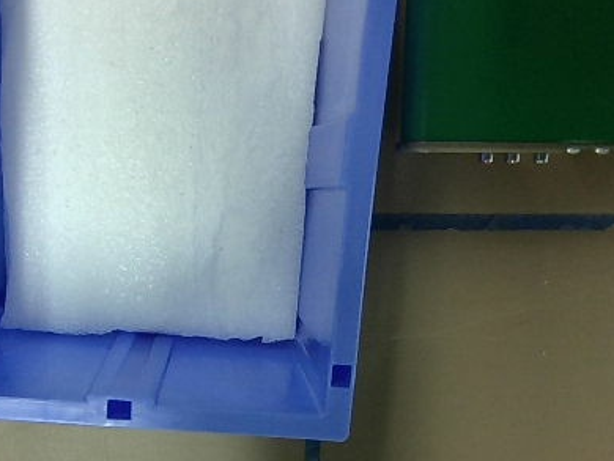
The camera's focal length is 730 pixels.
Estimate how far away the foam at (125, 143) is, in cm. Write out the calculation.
Actual size ≈ 16.0 cm
Endpoints: (2, 143), (306, 143)
Size in the image = 306 − 2 = 304 px
Distance = focal length × actual size / size in the image = 730 × 16.0 / 304 = 38.4 cm
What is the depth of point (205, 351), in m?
0.400
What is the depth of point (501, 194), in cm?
43.8
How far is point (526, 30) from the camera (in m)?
0.354
